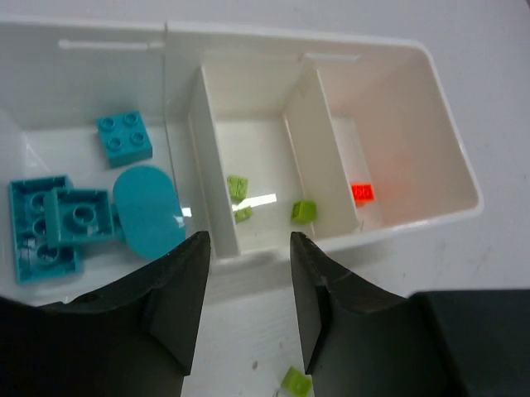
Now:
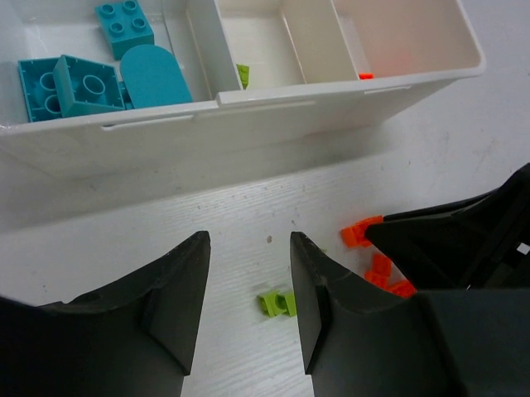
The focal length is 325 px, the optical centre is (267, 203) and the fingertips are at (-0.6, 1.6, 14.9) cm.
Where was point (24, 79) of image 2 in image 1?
[13, 201]
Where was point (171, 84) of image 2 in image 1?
[163, 207]
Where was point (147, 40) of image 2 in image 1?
[145, 155]
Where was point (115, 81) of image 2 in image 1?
[107, 205]
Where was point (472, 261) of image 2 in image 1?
out of view
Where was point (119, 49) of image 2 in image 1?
[116, 161]
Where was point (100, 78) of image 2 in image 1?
[91, 205]
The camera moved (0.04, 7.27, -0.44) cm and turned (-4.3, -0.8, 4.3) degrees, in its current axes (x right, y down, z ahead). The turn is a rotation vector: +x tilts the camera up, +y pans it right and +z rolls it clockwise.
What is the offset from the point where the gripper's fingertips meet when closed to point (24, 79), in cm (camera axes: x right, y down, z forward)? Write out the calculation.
Match in image 1: (13, 201)
Lens distortion: small
Corrected for the turn = (13, 201) rotated by (4.3, 0.8, -4.3) degrees = (20, 195)
Disparity in y = 195 - 79 = 116 px
Pixels from centre = 195 - 203 = -8 px
Depth = (focal length × move down - pixels from centre × move ahead) / disparity = (325 × 7.27 - (-8) × (-0.44)) / 116 = (2362.75 - 3.52) / 116 = 2359.23 / 116 = 20.3 cm
Right of the camera ≈ -15.4 cm
Down from the camera ≈ -7.8 cm
From the fingertips = (right, down, depth) - fingertips = (-15.4, -7.8, 20.3) - (-0.6, 1.6, 14.9) = (-14.8, -9.4, 5.4) cm
If I closed now, would that point be between the fingertips? no
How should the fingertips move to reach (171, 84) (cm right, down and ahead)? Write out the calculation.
Match in image 1: (163, 207)
Lens distortion: small
Corrected for the turn = (163, 207) rotated by (4.3, 0.8, -4.3) degrees = (168, 190)
Disparity in y = 190 - 84 = 106 px
Pixels from centre = 190 - 203 = -13 px
Depth = (focal length × move down - pixels from centre × move ahead) / disparity = (325 × 7.27 - (-13) × (-0.44)) / 106 = (2362.75 - 5.72) / 106 = 2357.03 / 106 = 22.2 cm
Right of the camera = (x - centre x) × depth / focal length = (171 - 267) × 22.2 / 325 = -6.6 cm
Down from the camera = (y - centre y) × depth / focal length = (84 - 203) × 22.2 / 325 = -8.1 cm
From the fingertips = (right, down, depth) - fingertips = (-6.6, -8.1, 22.2) - (-0.6, 1.6, 14.9) = (-6.0, -9.7, 7.3) cm
If I closed now, would that point be between the fingertips? no
